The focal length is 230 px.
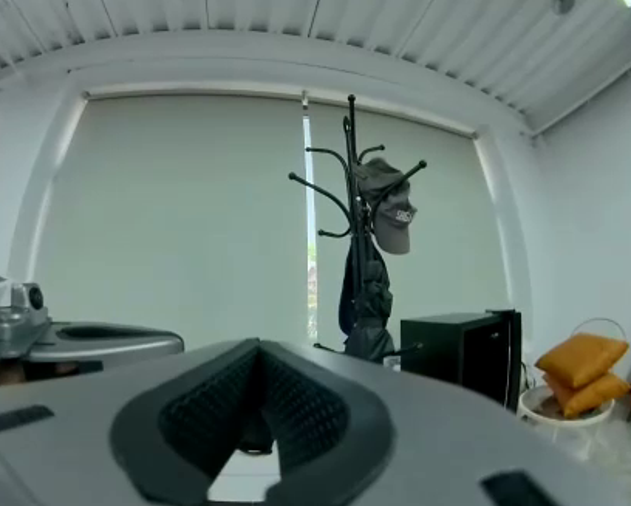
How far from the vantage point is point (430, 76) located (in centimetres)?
162.4

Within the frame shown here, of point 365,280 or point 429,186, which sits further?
point 429,186

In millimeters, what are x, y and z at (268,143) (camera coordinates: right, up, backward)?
(-289, 710, -1386)

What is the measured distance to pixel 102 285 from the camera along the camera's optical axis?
951mm

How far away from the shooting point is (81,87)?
3.054 feet

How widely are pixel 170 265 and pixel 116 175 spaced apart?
0.69 metres

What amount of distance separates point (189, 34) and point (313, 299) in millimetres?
1912

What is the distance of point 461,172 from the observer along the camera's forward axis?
6.228 ft

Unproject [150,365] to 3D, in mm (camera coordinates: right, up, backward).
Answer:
(-57, -43, -68)

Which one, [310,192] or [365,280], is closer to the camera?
[365,280]

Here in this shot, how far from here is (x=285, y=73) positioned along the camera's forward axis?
136.1cm

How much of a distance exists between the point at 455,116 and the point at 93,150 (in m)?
2.92

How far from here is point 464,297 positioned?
165.0 centimetres

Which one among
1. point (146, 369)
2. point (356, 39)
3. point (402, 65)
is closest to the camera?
point (146, 369)

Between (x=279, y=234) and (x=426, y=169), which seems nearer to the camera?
(x=279, y=234)

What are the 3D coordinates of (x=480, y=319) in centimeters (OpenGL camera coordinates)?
(65.7, -26.8, -86.0)

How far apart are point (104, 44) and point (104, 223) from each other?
1357 millimetres

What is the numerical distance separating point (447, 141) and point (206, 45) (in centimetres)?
213.4

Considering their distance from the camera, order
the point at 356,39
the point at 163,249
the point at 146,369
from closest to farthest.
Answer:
the point at 146,369 → the point at 163,249 → the point at 356,39

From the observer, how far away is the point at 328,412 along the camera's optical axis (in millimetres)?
68

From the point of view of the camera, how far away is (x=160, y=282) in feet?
3.48

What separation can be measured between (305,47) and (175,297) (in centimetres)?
183.8

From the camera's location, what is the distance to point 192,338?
1070 millimetres
